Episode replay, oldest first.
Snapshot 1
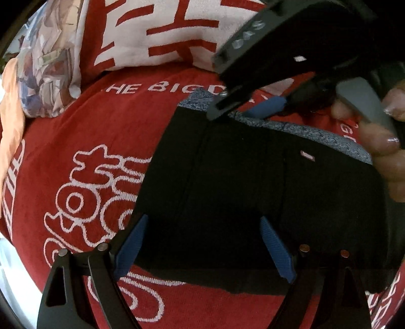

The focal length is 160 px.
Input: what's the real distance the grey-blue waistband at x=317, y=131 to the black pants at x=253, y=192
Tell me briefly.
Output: About 12.2 centimetres, straight-line.
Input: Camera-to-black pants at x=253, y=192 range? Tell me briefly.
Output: Somewhere near 11.7 centimetres.
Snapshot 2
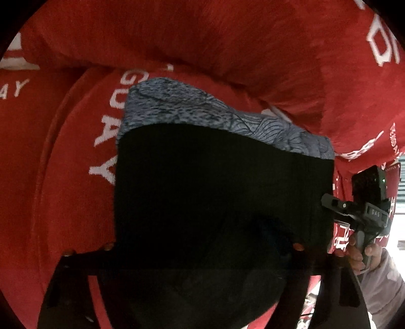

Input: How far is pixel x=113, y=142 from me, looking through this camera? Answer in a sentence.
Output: The camera is 12.2 centimetres from pixel x=113, y=142.
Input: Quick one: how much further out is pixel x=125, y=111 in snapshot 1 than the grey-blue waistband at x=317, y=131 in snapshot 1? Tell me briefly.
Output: Around 2.8 centimetres deeper.
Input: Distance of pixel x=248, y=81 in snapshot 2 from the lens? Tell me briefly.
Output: 16.7 centimetres from the camera.
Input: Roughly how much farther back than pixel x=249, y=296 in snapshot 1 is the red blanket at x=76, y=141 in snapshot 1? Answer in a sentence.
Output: The red blanket at x=76, y=141 in snapshot 1 sits 5.5 centimetres further back.
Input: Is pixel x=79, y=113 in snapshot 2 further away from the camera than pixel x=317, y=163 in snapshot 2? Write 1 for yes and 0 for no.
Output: 0
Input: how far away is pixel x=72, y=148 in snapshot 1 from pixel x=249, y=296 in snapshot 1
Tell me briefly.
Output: Just about 25.8 centimetres.
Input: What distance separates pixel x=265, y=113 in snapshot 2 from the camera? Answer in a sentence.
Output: I'd say 22.3 centimetres.
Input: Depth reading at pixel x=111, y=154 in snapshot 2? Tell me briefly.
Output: Looks like 12.0 centimetres.
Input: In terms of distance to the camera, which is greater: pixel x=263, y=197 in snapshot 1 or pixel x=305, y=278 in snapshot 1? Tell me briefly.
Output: Probably pixel x=263, y=197 in snapshot 1.
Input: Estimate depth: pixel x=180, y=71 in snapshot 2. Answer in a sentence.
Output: Pixel x=180, y=71 in snapshot 2 sits about 16.0 centimetres away.
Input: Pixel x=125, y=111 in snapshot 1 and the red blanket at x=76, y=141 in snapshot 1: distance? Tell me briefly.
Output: Straight line: 8.0 centimetres.
